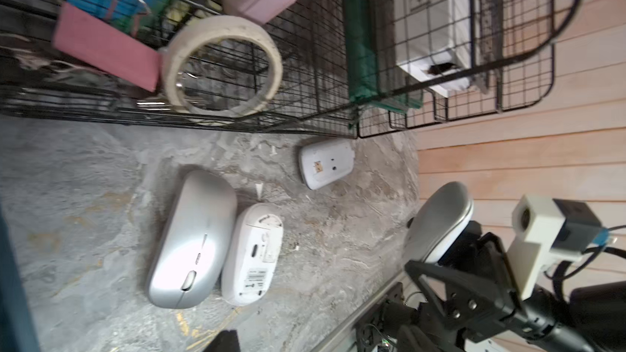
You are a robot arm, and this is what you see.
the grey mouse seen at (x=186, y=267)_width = 5.3 cm
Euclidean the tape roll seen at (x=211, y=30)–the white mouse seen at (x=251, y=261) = 17.8 cm
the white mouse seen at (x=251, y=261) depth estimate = 24.1 cm
